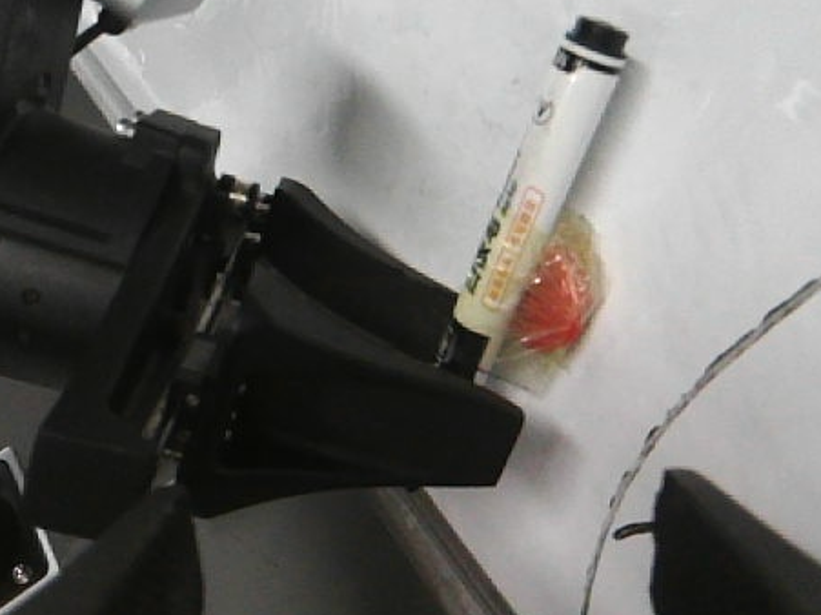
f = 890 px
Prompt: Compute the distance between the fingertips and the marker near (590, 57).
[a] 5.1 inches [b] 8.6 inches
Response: [a]

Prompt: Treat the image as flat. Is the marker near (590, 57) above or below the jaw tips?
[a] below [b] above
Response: [b]

